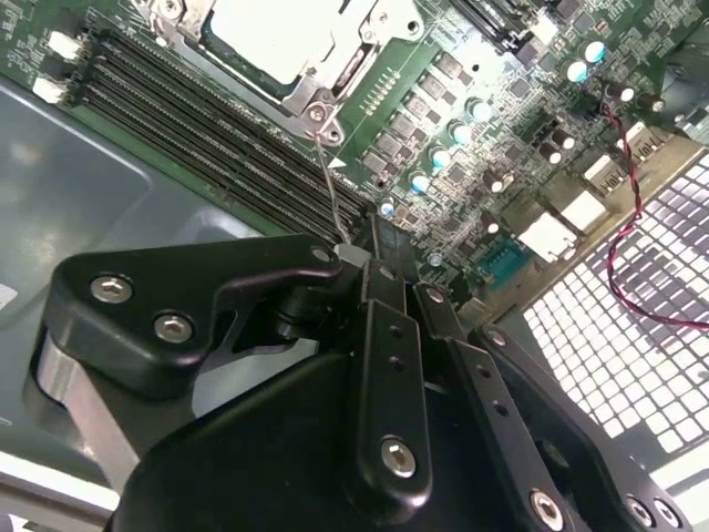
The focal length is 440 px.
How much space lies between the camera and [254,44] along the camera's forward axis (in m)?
0.18

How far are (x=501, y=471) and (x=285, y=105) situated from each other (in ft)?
0.55

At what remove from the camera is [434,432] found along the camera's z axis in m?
0.08

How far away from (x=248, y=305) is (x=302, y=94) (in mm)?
125

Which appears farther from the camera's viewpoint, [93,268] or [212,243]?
[212,243]

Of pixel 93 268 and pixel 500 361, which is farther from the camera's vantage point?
pixel 500 361

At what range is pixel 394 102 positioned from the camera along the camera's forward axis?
0.648 ft

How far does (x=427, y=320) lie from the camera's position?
0.362 ft

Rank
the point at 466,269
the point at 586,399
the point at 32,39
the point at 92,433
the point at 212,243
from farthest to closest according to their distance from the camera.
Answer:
1. the point at 466,269
2. the point at 32,39
3. the point at 586,399
4. the point at 212,243
5. the point at 92,433

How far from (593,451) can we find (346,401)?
52 mm

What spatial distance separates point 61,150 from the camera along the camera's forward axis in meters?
0.20

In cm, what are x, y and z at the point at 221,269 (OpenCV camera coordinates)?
(-2.7, 0.1, 8.9)

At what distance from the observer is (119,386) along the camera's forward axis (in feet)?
0.22

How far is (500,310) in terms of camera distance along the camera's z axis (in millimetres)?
225

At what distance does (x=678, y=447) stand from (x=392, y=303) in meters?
0.10

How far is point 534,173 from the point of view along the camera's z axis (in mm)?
215

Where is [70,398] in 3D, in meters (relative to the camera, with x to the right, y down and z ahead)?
(-0.047, 0.022, 0.071)

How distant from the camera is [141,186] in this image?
0.20 meters

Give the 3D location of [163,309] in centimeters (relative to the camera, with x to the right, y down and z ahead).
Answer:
(-3.1, 0.8, 7.2)

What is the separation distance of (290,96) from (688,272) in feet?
0.55

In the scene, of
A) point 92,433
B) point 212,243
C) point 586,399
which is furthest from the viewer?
point 586,399

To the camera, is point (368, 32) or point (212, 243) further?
point (368, 32)

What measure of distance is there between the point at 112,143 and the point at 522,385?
0.662ft
